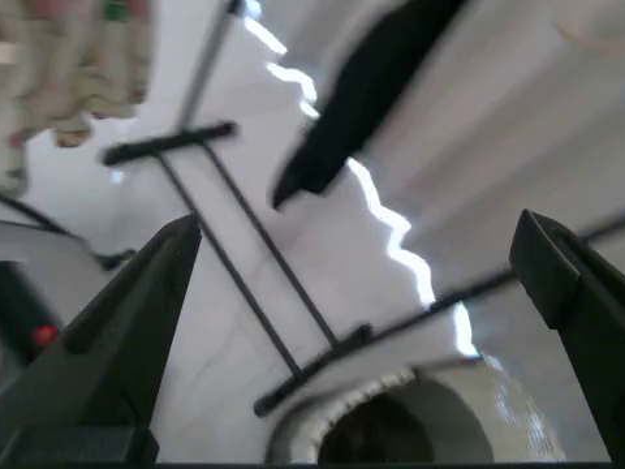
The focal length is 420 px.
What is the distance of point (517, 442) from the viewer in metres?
0.812

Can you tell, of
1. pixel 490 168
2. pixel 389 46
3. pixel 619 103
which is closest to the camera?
pixel 389 46

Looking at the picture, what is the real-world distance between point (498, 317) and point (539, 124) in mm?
592

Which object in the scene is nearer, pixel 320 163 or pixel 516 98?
pixel 320 163

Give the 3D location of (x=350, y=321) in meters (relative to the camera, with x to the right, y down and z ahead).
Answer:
(0.109, 0.243, 1.184)

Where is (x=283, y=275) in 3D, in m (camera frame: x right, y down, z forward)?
(-0.078, 0.110, 1.144)

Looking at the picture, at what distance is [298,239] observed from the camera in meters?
1.218

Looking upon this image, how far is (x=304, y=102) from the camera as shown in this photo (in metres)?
1.444

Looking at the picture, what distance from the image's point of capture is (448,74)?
1195 millimetres

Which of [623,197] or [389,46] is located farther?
[623,197]

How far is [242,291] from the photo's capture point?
3.527ft

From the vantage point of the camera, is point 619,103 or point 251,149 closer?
point 619,103

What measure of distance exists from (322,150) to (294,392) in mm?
597

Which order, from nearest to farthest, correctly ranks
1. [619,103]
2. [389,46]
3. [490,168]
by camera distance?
1. [389,46]
2. [619,103]
3. [490,168]

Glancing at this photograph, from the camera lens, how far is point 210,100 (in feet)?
4.152

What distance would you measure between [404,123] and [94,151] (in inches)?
35.53

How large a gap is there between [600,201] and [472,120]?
39.2 centimetres

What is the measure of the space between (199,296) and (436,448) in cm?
65.8

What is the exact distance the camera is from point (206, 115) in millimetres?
1242

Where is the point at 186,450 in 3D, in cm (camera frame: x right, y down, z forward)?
(-26.0, 44.6, 87.3)

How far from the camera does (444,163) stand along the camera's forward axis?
1.250m

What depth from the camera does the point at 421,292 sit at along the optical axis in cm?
133.3

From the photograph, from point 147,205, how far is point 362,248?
0.630m
